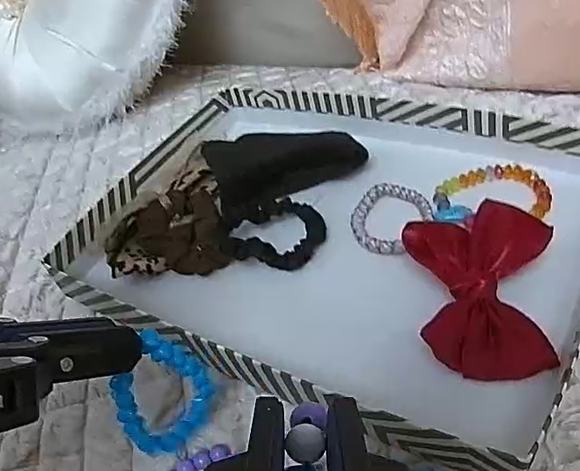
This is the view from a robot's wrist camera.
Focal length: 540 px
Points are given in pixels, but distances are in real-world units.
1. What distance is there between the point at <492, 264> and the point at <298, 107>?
Somewhere around 21.2 cm.
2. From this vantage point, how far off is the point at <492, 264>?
Roughly 24.5 cm from the viewpoint.
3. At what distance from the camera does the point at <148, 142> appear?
About 48.0 cm from the camera.
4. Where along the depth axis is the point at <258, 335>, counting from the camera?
27.6 cm.
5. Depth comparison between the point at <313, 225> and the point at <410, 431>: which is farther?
It's the point at <313, 225>.
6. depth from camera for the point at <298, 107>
40.4 cm.
